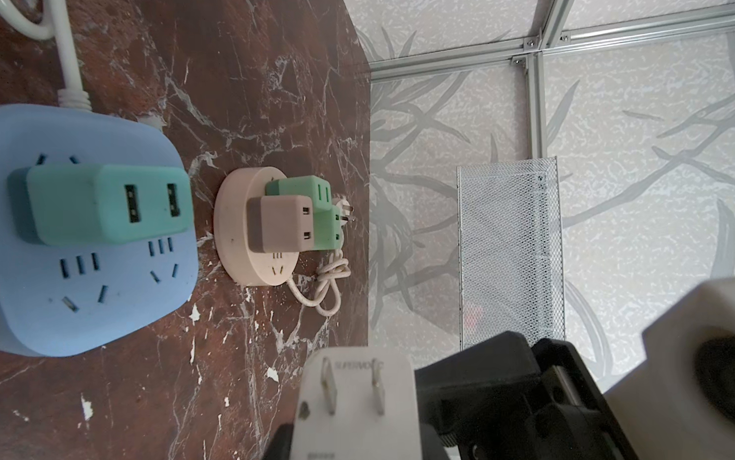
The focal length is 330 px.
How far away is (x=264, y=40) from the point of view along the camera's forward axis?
0.356 m

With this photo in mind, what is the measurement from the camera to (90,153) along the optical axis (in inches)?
5.92

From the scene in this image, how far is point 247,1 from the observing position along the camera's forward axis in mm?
329

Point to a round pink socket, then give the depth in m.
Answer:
(249, 235), 0.263 m

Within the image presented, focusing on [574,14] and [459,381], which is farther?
[574,14]

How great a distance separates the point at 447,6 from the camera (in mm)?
685

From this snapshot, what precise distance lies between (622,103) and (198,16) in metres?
0.800

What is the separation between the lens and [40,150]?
132 millimetres

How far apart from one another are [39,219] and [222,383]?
0.196 metres

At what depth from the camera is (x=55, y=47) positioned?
167mm

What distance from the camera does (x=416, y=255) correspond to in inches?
30.79

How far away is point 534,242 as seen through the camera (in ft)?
2.177

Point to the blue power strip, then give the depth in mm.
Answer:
(17,289), 122 mm

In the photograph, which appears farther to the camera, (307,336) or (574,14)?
(574,14)

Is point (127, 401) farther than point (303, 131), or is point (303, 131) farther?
point (303, 131)

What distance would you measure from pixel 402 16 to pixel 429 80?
16.2 cm

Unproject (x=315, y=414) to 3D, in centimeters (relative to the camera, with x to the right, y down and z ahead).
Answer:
(-1.2, 4.1, 7.7)

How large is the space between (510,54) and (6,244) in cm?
86.0

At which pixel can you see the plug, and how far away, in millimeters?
[356,453], 72 millimeters

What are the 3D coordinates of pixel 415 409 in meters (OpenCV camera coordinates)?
(0.011, 0.040, 0.078)
